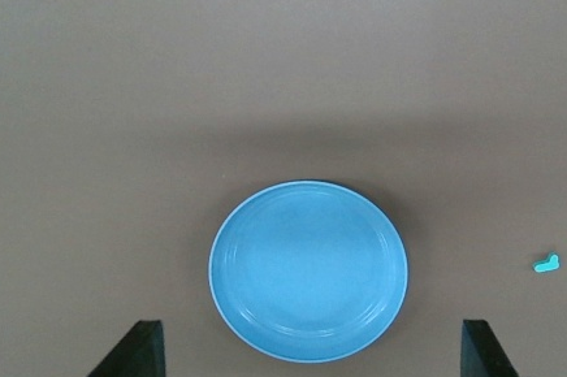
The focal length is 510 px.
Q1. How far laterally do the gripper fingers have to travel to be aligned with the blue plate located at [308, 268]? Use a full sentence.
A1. The left-right offset of the blue plate located at [308, 268] with respect to the end effector is 2.9 centimetres left.

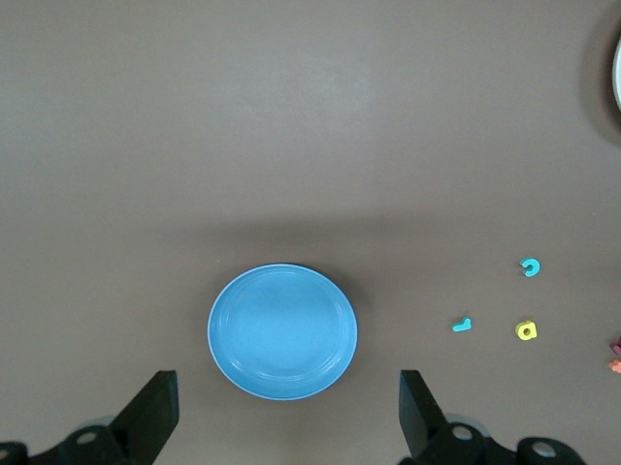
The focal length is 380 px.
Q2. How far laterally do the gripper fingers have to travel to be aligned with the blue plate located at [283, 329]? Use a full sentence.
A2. The left-right offset of the blue plate located at [283, 329] with respect to the end effector is 3.1 centimetres left.

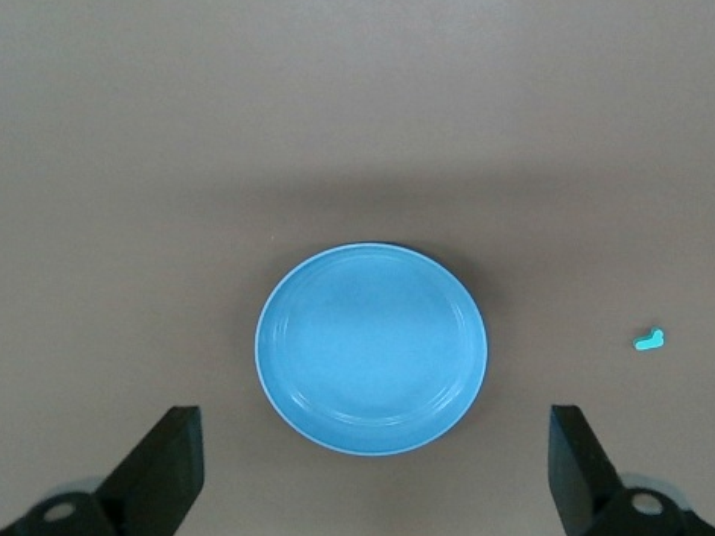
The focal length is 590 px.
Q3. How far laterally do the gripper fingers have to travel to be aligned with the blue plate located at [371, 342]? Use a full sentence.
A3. The left-right offset of the blue plate located at [371, 342] with respect to the end effector is 2.9 centimetres left.

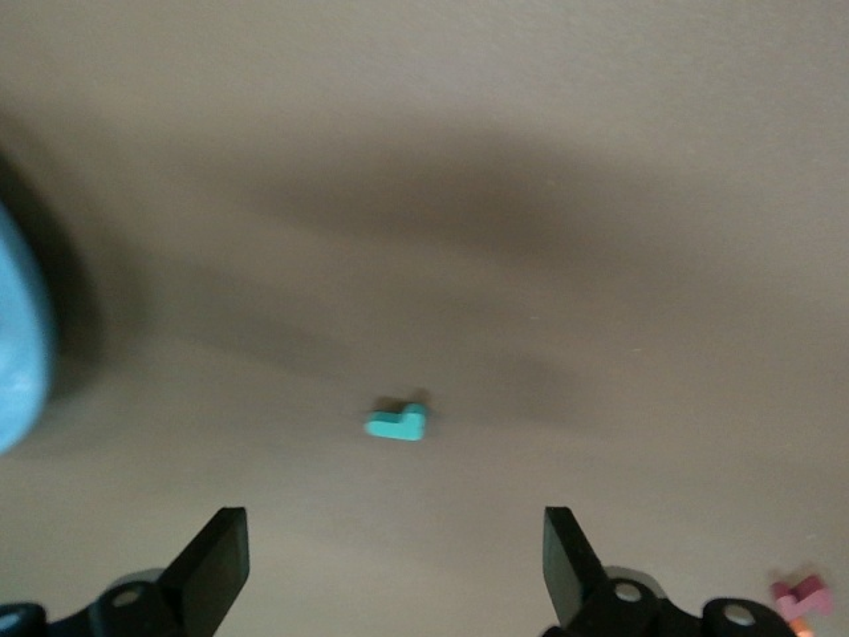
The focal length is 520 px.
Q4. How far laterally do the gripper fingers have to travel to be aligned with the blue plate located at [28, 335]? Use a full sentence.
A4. The left-right offset of the blue plate located at [28, 335] with respect to the end effector is 15.2 centimetres left.

